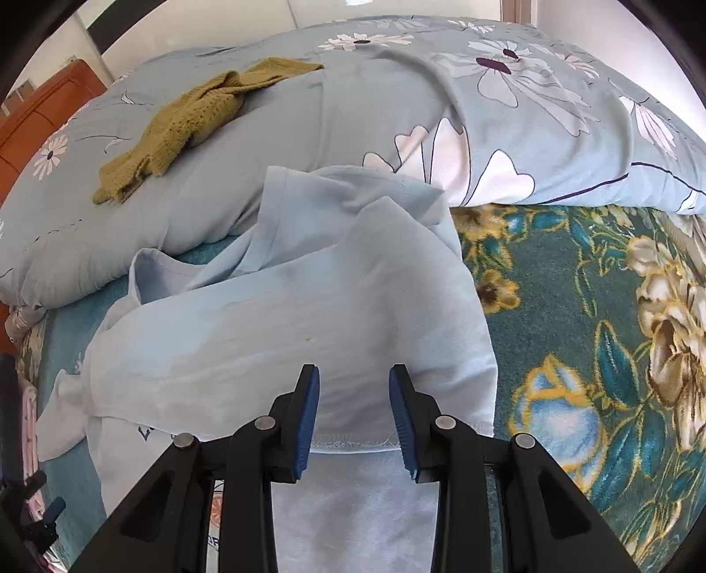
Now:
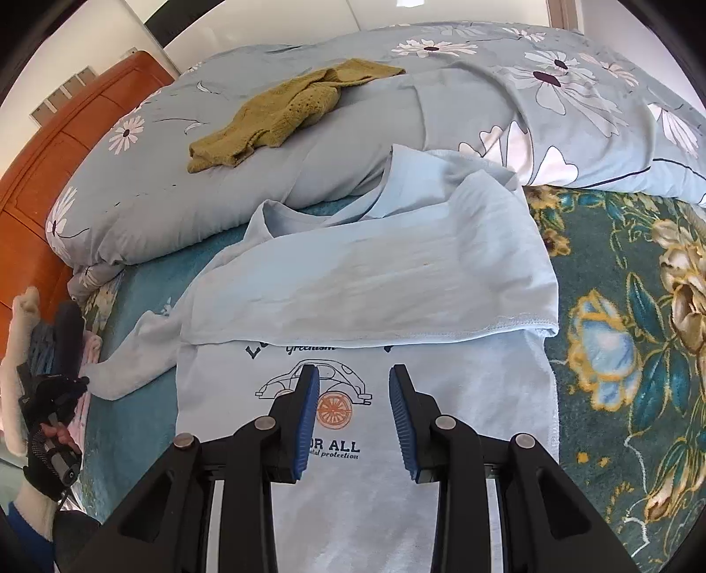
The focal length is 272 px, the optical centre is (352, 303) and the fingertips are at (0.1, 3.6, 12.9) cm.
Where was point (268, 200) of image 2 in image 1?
[143, 248]
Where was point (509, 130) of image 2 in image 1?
[437, 130]
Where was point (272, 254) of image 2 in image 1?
[143, 324]
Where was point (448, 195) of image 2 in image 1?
[341, 234]
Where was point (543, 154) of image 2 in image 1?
[485, 162]
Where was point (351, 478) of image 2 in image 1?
out of view
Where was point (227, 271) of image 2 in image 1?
[110, 338]
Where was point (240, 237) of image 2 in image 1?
[127, 290]
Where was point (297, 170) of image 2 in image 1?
[171, 209]
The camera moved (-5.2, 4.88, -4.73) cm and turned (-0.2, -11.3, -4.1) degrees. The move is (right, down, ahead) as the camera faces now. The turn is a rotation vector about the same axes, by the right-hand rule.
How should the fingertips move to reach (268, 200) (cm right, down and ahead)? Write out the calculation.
Same point in image 1: (143, 248)
Lens distortion: too large to triangulate
Depth ≈ 26.2 cm
Right of the camera ≈ -8.9 cm
Down from the camera ≈ -10.9 cm
From the fingertips = (right, down, depth) - fingertips = (-8.9, -10.9, 26.2) - (0.1, 3.6, 12.9) = (-9.0, -14.5, 13.3) cm
Would the fingertips close on that exact spot? no
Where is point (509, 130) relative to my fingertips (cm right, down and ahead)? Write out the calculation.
Same point in image 1: (437, 130)
Lens distortion: too large to triangulate
Depth ≈ 18.3 cm
Right of the camera ≈ 14.6 cm
Down from the camera ≈ -16.2 cm
From the fingertips = (right, down, depth) - fingertips = (14.6, -16.2, 18.3) - (0.1, 3.6, 12.9) = (14.5, -19.8, 5.4) cm
Would the fingertips close on that exact spot? no
